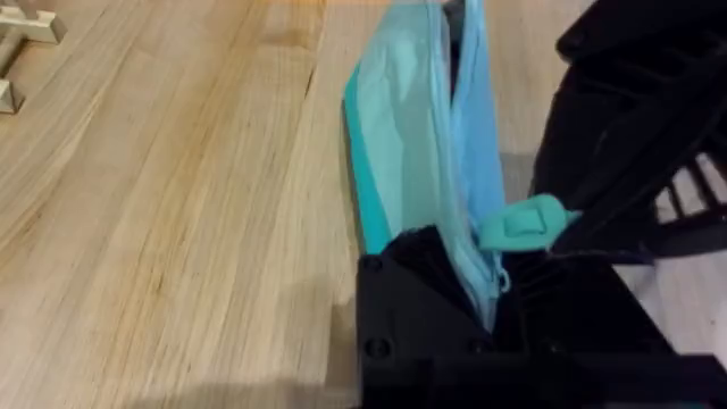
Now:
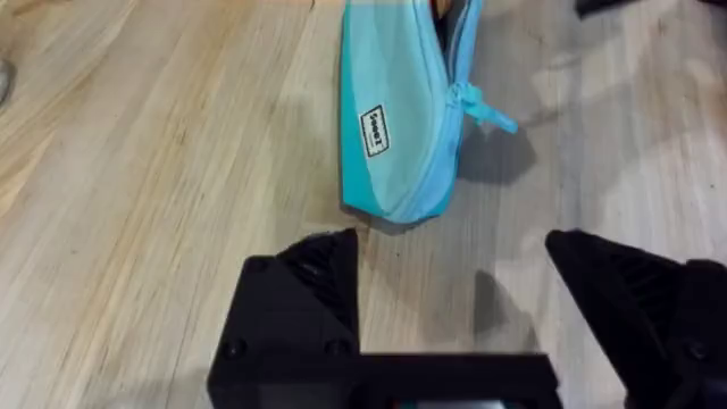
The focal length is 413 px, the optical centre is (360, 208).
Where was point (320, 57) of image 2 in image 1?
[323, 154]
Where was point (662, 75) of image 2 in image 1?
hidden
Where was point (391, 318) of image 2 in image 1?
out of view
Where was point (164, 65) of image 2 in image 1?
[132, 187]
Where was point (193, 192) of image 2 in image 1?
[176, 363]
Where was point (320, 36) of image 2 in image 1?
[321, 128]
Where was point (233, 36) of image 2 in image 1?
[215, 139]
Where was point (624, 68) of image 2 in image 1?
hidden
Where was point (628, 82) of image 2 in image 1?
hidden
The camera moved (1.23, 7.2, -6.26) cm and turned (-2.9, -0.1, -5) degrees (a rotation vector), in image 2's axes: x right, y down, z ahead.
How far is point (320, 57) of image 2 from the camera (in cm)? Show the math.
Match in image 1: (323, 154)
Lens distortion: small
With the camera's turn undone = (323, 154) rotated by (2.9, 0.1, 5) degrees = (329, 130)
Disparity in y = 130 − 57 = 73 px
Pixels from centre = 130 − 208 = -78 px
Depth = (focal length × move down − pixels from centre × move ahead) ÷ disparity = (413 × 7.2 − (-78) × (-6.26)) ÷ 73 = (2973.6 − 488.28) ÷ 73 = 2485.32 ÷ 73 = 34.0 cm
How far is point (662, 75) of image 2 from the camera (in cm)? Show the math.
Match in image 1: hidden, so can't triangulate
Estimated depth ≈ 38.8 cm
